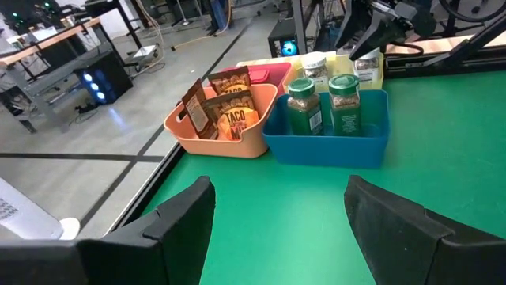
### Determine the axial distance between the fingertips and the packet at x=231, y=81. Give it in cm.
~42.2 centimetres

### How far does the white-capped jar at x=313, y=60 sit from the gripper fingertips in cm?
~43.0 centimetres

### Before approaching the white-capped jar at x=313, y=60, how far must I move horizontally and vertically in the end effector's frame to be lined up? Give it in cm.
9.9 centimetres to the right, then 4.0 centimetres up

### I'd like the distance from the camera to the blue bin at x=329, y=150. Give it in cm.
~39.4 centimetres

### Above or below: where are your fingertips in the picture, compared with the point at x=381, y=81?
below

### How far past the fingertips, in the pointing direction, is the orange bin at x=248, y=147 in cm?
~33.4 centimetres

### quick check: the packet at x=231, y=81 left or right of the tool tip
left

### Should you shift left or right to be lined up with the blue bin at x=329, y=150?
right

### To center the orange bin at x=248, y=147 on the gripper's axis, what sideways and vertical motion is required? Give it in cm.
2.4 centimetres to the left, then 10.6 centimetres down

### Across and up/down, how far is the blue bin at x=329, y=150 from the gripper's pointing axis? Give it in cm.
10.2 centimetres to the right, then 8.8 centimetres down

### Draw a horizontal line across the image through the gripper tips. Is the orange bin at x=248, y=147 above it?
yes

